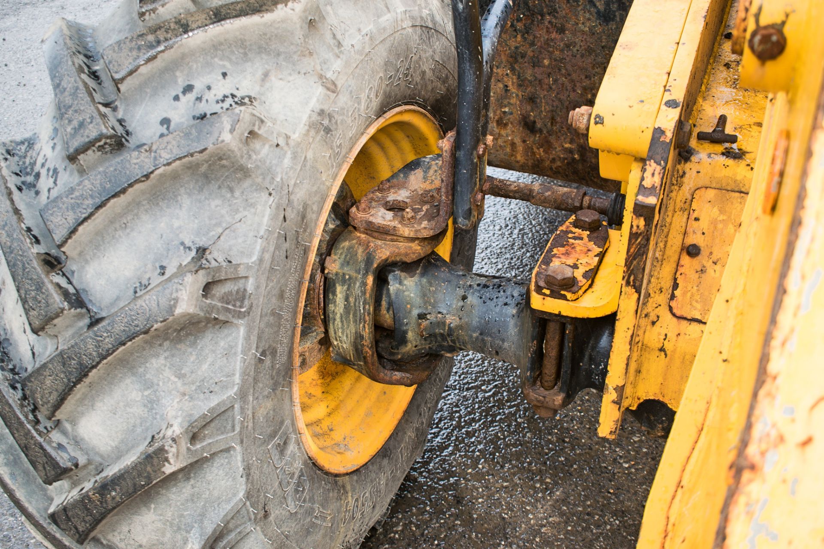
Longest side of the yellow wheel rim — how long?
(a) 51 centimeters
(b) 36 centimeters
(a)

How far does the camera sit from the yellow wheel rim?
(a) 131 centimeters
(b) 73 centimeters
(a)

